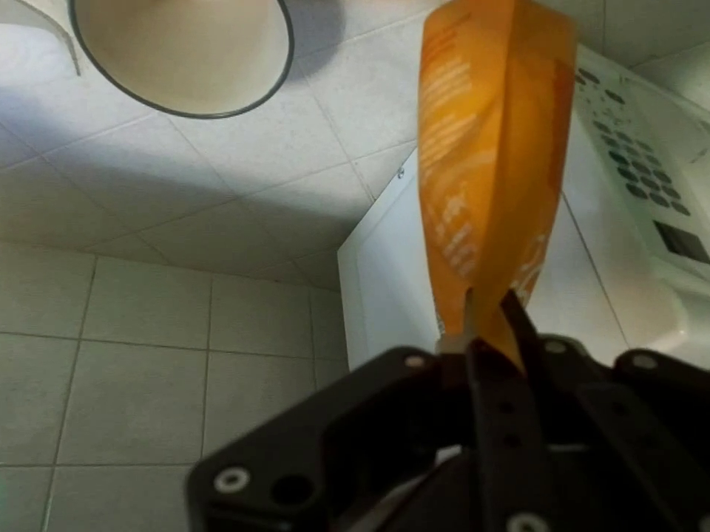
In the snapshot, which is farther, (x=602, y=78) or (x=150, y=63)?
(x=602, y=78)

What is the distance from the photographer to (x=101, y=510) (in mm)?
426

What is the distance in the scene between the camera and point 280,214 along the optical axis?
0.520 metres

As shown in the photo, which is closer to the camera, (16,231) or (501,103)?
(501,103)

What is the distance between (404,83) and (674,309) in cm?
26.6

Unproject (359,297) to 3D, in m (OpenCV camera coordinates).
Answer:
(0.004, 0.028, 0.492)

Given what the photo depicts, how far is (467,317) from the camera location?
141 millimetres

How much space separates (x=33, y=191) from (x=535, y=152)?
0.454m

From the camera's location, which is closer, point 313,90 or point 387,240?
point 313,90

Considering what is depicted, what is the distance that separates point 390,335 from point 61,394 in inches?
10.84

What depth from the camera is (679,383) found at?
0.353 ft

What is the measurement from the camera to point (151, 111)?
41.1 centimetres

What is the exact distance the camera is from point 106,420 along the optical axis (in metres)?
0.466

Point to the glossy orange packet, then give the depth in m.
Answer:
(464, 148), 0.141 m

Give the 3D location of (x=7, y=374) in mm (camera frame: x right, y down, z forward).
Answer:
(-278, 88, 454)

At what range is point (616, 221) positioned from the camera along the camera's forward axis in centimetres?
25.4

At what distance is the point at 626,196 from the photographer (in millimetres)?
262

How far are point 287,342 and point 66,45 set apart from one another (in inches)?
13.11
